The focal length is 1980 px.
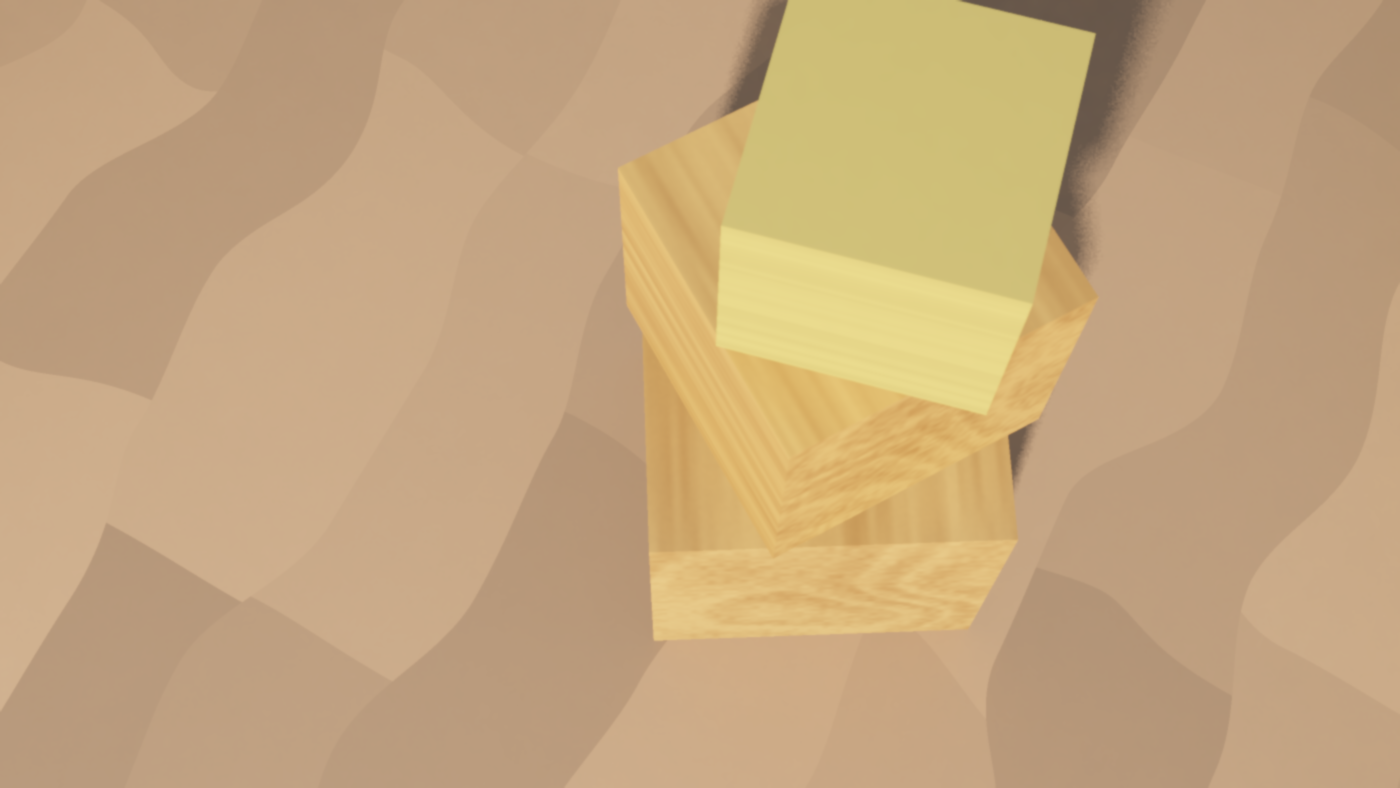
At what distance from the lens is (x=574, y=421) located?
0.952 feet

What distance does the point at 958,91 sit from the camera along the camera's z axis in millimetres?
184

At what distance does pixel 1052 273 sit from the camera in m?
0.209

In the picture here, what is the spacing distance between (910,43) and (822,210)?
0.064 ft

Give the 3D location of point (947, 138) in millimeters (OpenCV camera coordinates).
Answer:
(23, -24, 182)

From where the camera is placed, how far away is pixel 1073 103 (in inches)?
7.24

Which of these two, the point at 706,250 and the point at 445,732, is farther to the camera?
the point at 445,732

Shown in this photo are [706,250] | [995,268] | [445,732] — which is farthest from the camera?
[445,732]

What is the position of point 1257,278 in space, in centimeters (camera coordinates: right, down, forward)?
(8.4, -1.7, 29.9)

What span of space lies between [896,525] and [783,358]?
1.66 inches

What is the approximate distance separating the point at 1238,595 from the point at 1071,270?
0.092 metres

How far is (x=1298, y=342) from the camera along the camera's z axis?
29.6 cm

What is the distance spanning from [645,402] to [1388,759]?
11.7 cm

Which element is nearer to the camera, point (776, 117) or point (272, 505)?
point (776, 117)

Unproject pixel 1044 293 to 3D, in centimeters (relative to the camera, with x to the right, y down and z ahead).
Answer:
(3.6, -1.1, 20.9)

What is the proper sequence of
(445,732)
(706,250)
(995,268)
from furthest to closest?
(445,732) > (706,250) > (995,268)

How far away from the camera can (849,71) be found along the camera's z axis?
0.606 ft

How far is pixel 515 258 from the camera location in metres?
0.299

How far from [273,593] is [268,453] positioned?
2.1 centimetres

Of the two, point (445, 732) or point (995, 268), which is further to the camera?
point (445, 732)

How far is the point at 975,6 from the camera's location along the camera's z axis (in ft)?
0.615

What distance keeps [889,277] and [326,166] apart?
148mm

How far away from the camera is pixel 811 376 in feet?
0.672
